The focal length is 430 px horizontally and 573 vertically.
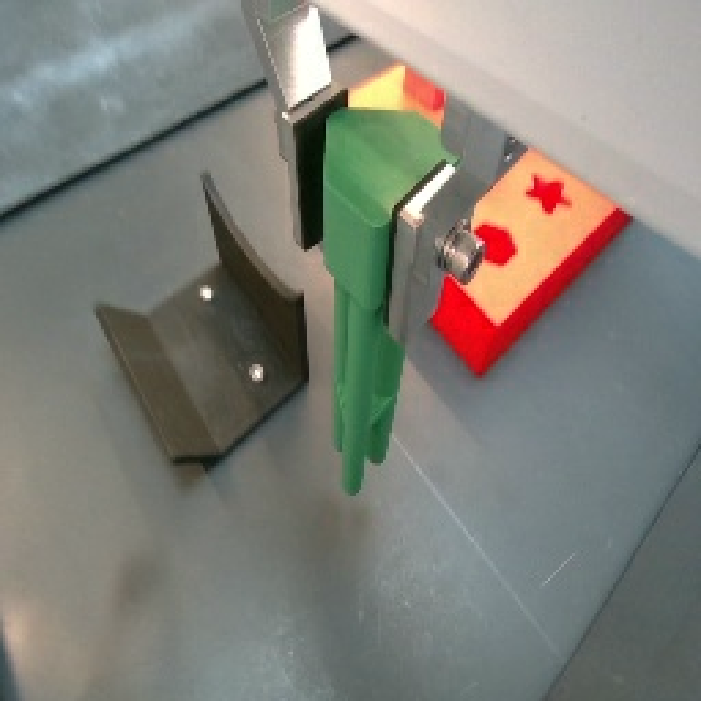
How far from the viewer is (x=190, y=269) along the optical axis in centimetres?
37.3

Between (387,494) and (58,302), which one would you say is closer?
(387,494)

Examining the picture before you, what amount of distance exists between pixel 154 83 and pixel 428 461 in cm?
40.2

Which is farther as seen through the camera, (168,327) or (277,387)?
(168,327)

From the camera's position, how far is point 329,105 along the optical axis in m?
0.141

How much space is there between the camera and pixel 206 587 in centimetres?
25.7

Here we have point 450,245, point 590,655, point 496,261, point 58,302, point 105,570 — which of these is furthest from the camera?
point 58,302

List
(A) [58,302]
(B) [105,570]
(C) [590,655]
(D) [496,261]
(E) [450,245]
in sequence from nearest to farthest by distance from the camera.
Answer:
(E) [450,245] → (C) [590,655] → (B) [105,570] → (D) [496,261] → (A) [58,302]

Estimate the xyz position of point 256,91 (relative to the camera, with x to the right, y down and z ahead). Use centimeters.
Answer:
(-10.1, -22.7, 49.7)

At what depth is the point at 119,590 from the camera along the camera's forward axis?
0.841 feet

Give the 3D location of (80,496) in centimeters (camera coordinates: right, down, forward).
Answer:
(-17.4, 7.3, 28.2)

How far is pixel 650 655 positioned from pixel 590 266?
24.5 centimetres

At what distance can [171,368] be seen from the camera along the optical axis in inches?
12.43

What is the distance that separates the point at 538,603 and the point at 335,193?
0.230 m

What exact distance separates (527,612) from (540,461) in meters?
0.078

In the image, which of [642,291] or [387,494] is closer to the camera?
[387,494]

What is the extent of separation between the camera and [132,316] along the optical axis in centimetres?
32.8

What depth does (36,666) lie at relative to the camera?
0.239 metres

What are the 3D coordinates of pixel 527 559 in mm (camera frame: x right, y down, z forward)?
(116, 99, 266)

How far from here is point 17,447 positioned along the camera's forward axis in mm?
297

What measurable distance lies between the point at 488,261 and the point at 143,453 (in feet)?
0.871

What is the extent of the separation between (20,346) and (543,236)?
0.412m

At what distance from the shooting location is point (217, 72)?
18.71 inches
